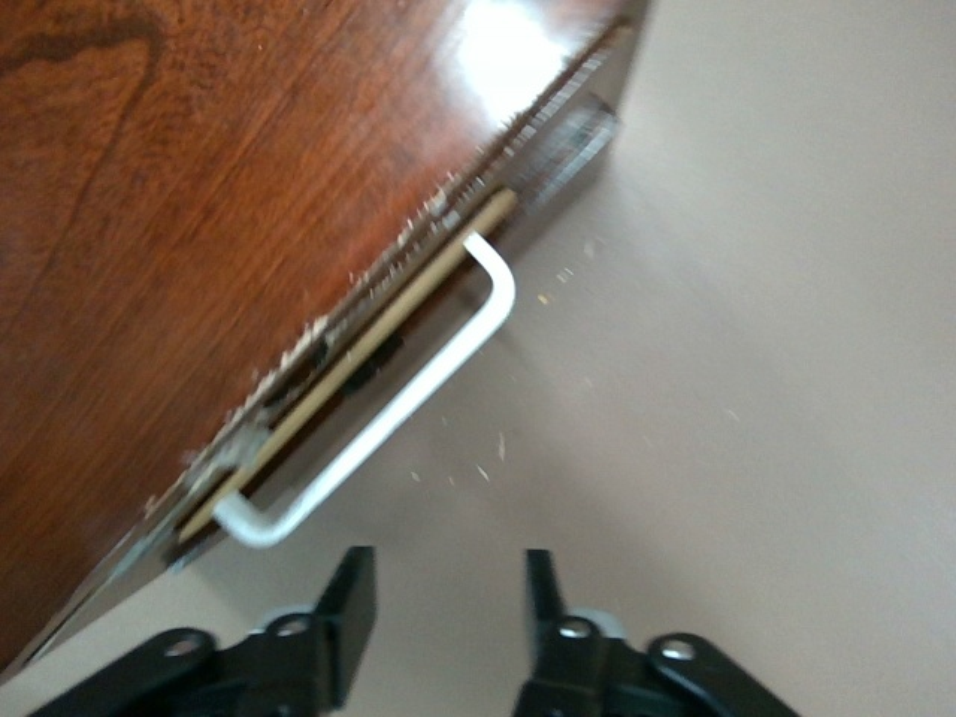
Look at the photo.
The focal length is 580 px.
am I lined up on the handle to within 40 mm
No

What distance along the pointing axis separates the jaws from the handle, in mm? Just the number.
86

